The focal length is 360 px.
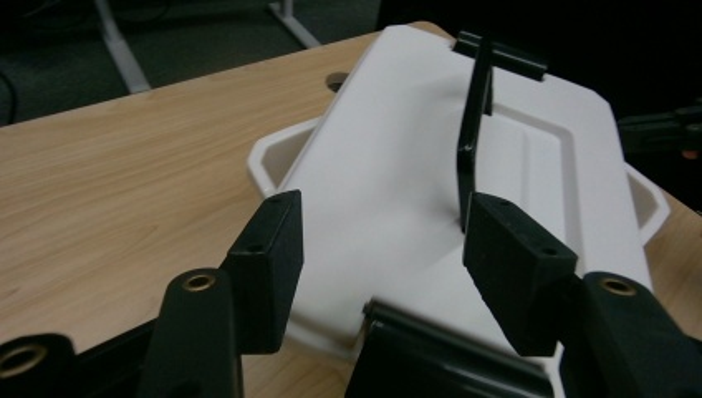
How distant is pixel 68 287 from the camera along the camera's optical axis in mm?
266

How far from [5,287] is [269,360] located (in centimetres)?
19.7

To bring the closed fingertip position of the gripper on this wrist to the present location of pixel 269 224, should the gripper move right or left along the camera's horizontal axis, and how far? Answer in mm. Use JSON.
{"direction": "left", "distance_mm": 29}

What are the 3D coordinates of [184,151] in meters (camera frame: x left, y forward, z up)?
(0.168, 0.360, 0.048)

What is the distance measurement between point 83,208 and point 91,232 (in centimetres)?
2.8

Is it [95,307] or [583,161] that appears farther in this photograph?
[95,307]

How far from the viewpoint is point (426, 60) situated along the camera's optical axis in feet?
0.813

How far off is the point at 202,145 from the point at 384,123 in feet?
0.792

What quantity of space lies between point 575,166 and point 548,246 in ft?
0.556

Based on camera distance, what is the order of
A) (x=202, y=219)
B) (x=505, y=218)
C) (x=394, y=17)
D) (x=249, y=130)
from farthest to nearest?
(x=394, y=17) → (x=249, y=130) → (x=202, y=219) → (x=505, y=218)

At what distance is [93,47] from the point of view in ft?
4.440

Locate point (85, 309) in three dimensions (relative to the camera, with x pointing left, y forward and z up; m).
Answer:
(0.194, 0.259, -0.080)

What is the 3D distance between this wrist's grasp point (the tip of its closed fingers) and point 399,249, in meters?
0.045

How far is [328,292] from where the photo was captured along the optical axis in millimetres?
138

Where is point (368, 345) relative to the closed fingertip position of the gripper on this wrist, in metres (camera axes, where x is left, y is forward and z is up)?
(0.004, 0.011, -0.043)

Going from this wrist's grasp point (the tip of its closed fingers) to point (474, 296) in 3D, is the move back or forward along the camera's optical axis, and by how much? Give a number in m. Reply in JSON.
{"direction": "forward", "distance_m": 0.029}

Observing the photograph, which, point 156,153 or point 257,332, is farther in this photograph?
point 156,153

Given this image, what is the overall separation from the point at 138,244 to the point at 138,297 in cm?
4.7

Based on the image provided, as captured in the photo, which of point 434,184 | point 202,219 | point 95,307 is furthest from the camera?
point 202,219

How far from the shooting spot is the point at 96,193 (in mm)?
316

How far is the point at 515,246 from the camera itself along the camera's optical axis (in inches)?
3.00

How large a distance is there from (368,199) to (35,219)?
0.964ft

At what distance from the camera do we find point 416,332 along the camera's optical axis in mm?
129

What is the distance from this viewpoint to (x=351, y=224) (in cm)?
15.9

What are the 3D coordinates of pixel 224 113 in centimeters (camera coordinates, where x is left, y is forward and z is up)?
(14.3, 40.2, 9.6)

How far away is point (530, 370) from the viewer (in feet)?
0.414
